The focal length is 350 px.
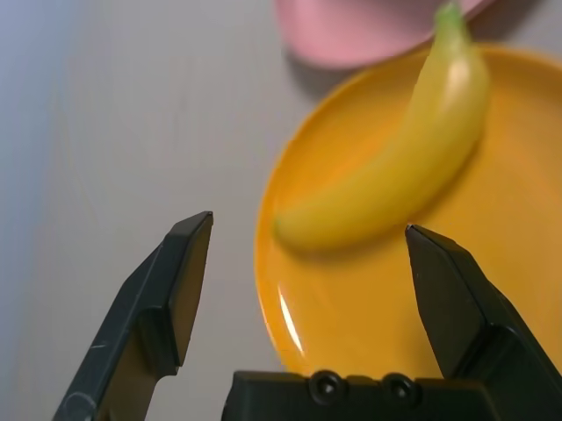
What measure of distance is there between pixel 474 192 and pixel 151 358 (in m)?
0.152

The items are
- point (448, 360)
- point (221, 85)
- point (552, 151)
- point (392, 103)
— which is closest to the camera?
point (448, 360)

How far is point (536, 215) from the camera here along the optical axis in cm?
14.2

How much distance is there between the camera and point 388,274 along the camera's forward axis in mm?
182

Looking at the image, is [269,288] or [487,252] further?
[269,288]

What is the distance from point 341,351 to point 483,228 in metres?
0.097

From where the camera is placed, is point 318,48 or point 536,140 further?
point 318,48

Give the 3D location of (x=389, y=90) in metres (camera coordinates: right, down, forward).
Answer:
(0.060, -0.067, 0.190)

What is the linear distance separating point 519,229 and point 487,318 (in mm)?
89

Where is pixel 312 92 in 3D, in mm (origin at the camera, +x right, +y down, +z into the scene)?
(21, -81, 233)

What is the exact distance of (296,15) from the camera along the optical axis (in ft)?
0.773

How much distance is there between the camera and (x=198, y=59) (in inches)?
14.05

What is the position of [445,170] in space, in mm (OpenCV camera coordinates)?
(79, -20, 165)

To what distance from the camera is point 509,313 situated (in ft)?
0.257

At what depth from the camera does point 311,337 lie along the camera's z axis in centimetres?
20.1

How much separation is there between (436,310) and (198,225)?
76mm

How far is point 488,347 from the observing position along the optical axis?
79 mm

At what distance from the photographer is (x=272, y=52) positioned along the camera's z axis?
0.270 m

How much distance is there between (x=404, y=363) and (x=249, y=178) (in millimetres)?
168

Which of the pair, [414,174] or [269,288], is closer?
[414,174]

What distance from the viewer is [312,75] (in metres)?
0.234

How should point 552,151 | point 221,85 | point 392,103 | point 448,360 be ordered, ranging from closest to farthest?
1. point 448,360
2. point 552,151
3. point 392,103
4. point 221,85

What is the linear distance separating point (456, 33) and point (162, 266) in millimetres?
160
